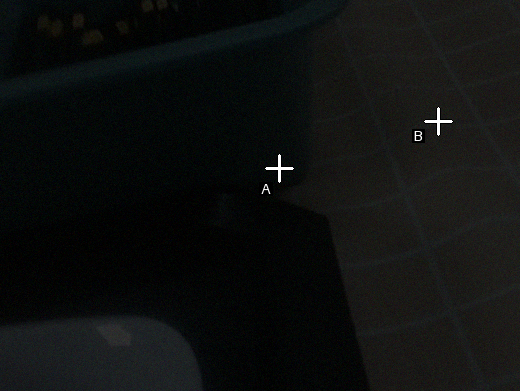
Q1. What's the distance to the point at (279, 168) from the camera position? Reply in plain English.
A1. I'd estimate 41.6 cm.

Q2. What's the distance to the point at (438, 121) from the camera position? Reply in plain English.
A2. That's 44.1 cm.

